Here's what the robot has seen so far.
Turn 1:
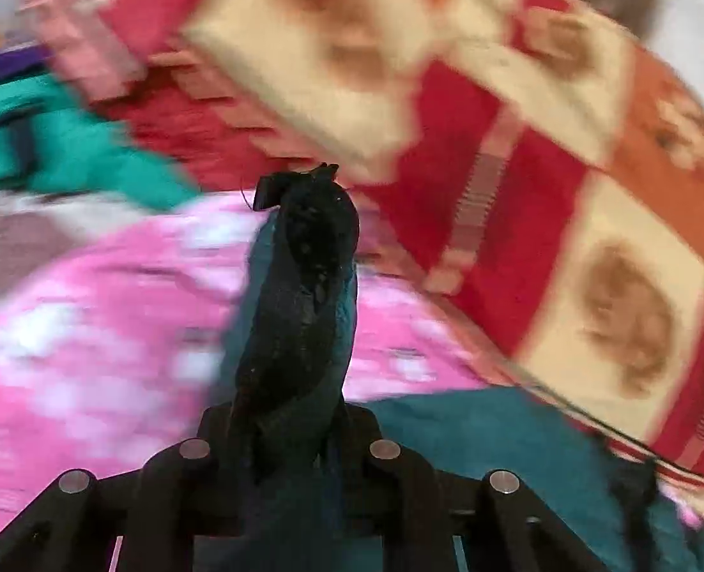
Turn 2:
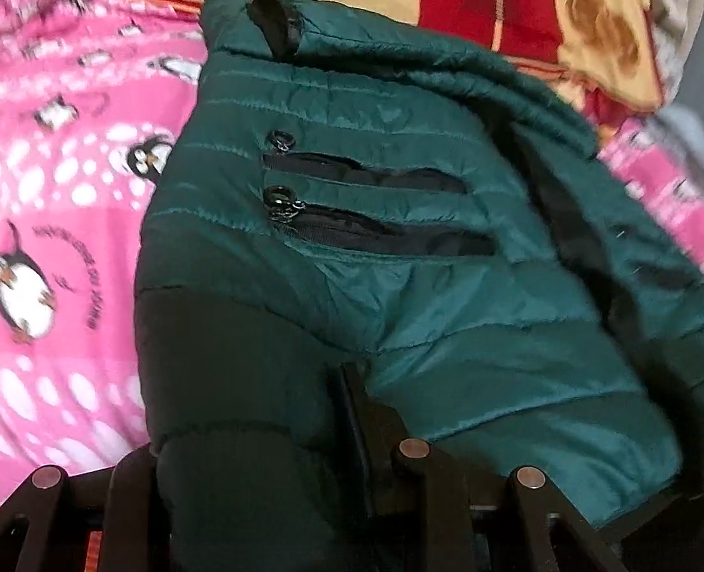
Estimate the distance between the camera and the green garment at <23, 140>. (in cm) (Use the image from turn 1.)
15.9
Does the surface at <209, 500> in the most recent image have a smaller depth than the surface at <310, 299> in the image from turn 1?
yes
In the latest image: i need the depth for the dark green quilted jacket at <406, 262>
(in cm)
15.6
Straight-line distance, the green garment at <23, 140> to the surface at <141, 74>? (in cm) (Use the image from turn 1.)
8.8
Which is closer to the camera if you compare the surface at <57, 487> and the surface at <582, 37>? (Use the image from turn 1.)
surface at <57, 487>
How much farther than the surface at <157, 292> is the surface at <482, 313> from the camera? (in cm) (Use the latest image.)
4.3
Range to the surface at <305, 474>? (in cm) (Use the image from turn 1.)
9.7
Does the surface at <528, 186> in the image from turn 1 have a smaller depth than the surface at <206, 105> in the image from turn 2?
no
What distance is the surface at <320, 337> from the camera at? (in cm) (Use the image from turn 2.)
12.2
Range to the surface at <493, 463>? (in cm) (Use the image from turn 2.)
11.0
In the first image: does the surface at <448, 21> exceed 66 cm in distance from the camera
no
